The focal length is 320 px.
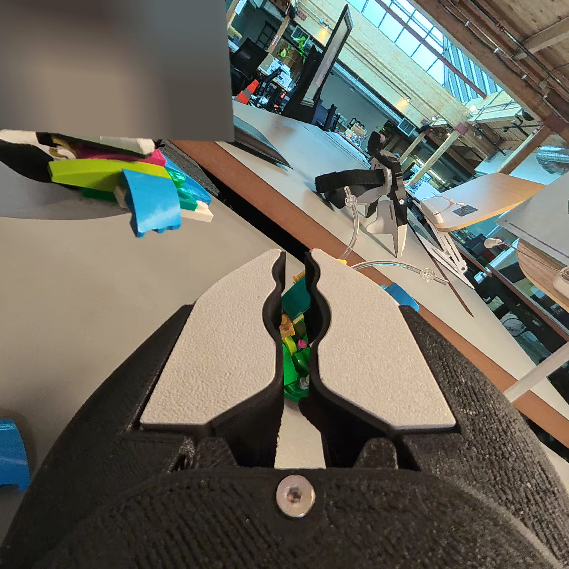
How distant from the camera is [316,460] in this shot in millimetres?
189

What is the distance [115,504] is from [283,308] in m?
0.150

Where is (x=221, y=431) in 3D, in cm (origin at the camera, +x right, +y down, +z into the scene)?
(-1.2, 2.9, 6.7)

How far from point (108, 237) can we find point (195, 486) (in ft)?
0.678

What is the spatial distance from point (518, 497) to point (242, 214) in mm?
372

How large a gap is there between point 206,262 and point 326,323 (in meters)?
0.196

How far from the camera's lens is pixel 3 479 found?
0.106 meters

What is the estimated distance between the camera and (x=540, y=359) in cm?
240.1

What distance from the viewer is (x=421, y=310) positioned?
38.7cm

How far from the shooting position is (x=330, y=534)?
0.047 meters

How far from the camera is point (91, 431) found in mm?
66

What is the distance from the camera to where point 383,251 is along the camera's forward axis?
0.478 m

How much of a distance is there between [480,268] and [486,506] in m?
3.325

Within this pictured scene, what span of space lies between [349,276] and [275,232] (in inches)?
11.98

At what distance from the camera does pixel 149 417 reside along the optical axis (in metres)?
0.068

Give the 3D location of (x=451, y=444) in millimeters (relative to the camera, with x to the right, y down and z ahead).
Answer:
(32, 30, 61)

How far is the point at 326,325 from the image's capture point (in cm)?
8.9

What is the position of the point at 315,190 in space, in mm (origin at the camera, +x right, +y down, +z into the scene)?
(50, -148, 492)
